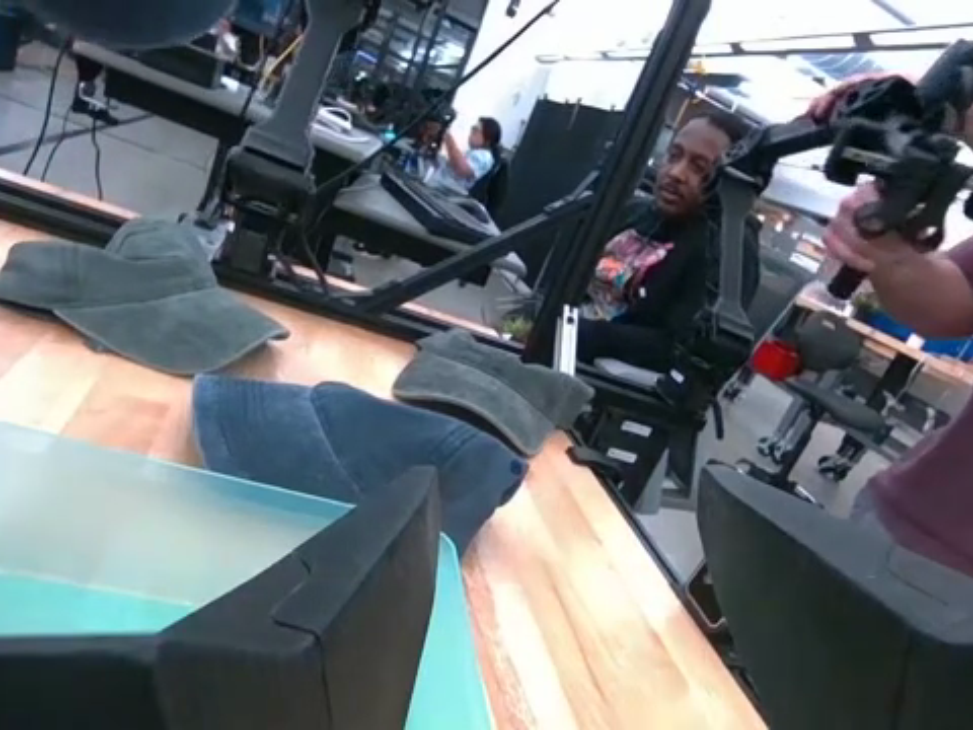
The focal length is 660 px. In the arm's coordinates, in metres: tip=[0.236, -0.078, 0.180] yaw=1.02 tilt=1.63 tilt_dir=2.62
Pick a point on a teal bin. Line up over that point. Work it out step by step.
Teal bin: at (29, 534)
Where the gripper would land: below the image
Gap right in the image ≈ -0.162 m
Gap up in the image ≈ 0.151 m
Image right, in the arm's axes = (cos(yaw), sin(yaw)) = (cos(1.02), sin(1.02)) = (0.523, 0.852)
Image up, in the arm's axes = (-sin(yaw), cos(yaw)) = (-0.852, 0.523)
Move = gap right * image right + gap up * image up = -0.162 * (0.523, 0.852) + 0.151 * (-0.852, 0.523) = (-0.213, -0.059) m
New position = tip + move = (0.236, -0.078) + (-0.213, -0.059) = (0.023, -0.137) m
Distance to move = sqrt((-0.213)^2 + (-0.059)^2) = 0.221 m
Lined up before moving (within 0.02 m)? 0.221 >= 0.02, so no
